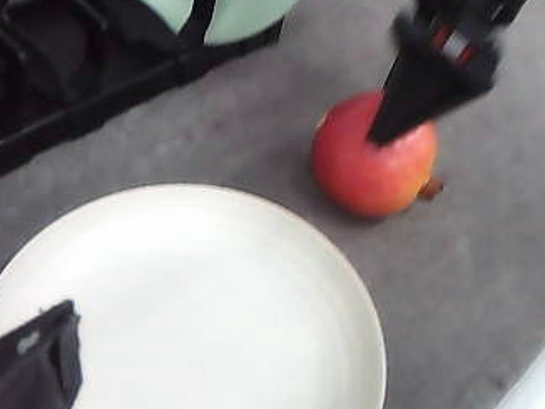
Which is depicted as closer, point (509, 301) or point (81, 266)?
point (81, 266)

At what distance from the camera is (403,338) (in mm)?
456

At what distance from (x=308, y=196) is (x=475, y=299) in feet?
0.42

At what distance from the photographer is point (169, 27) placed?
55.3cm

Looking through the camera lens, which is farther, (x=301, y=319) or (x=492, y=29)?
(x=301, y=319)

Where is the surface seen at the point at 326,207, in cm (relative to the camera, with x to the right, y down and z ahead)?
(3.6, 0.2, 50.8)

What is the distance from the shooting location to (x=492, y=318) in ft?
1.57

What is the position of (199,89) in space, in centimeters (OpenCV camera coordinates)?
(-5.3, -8.4, 55.6)

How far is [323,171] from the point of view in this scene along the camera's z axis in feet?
1.60

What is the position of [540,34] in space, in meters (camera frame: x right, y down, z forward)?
(0.257, -0.163, 0.699)

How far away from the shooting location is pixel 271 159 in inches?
20.72

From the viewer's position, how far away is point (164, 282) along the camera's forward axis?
0.44m

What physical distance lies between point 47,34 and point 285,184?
0.20 meters

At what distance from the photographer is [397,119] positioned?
42.7cm

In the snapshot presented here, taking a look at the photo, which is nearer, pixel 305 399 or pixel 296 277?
pixel 305 399

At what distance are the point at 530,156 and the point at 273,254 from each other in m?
0.24

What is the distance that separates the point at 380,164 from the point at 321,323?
4.08 inches

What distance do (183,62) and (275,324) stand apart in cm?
20.6

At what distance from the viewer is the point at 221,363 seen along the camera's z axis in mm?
419

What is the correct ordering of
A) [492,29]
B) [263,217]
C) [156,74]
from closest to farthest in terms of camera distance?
[492,29]
[263,217]
[156,74]

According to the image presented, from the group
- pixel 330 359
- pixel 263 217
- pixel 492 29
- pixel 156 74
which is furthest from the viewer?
pixel 156 74

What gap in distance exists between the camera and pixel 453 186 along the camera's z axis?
1.790 ft

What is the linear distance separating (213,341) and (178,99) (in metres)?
0.19
